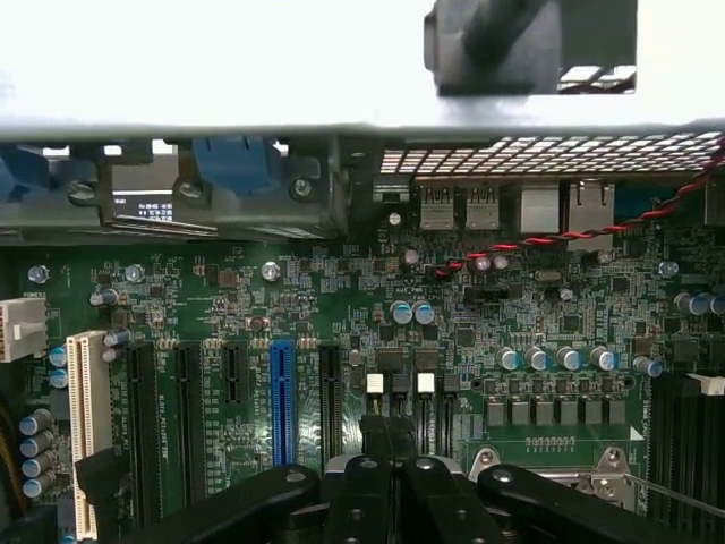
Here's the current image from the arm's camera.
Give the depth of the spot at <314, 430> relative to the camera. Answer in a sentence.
It's 7.7 in away.
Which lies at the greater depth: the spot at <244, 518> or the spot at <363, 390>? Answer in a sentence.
The more distant is the spot at <363, 390>.
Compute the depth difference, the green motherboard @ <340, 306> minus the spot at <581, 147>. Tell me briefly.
3.1 in, approximately.
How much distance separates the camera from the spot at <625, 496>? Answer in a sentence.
The spot at <625, 496> sits about 7.7 in away.
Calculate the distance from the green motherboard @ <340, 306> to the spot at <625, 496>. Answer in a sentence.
That's roughly 6.0 in.
